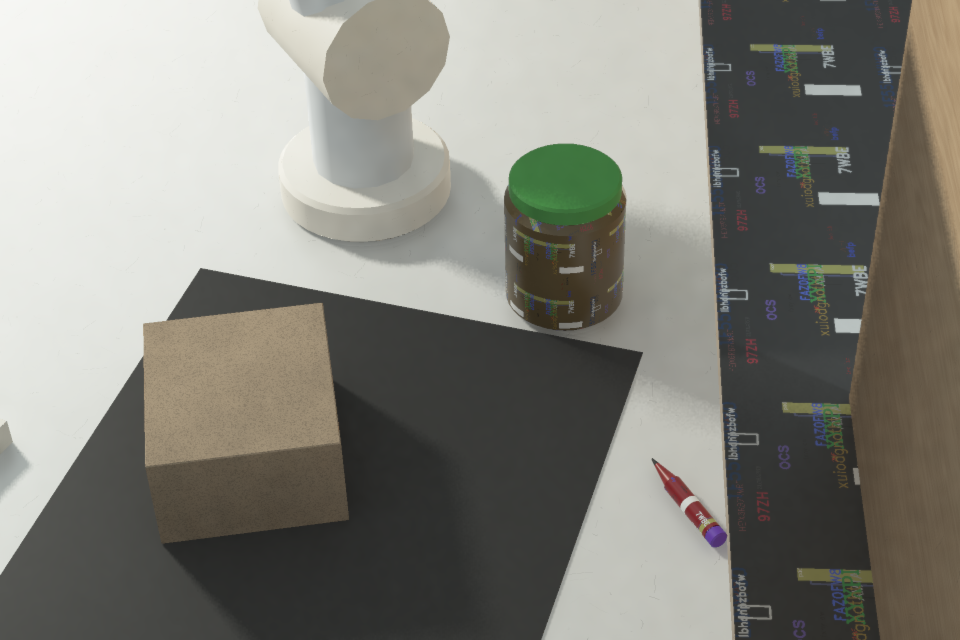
The spot at x=905, y=263 vs the marker near x=691, y=507: is the first one farther from the camera?

Yep.

Are the camera and the jar near x=564, y=236 separated by more than 3 feet?

Yep.

How far is the box near x=241, y=423 from where the picture was taken?

3.9 feet.

what depth is the spot at x=370, y=15 at

4.3 feet.

Looking at this photo, what's the depth of the spot at x=157, y=424?

3.9 feet.

The spot at x=478, y=613 is how far from the camera?

3.8 feet.

how far is the marker near x=691, y=507 from the spot at x=173, y=136 in real life

2.0 feet.

Give me the depth of the spot at x=884, y=58.

9.5 feet.

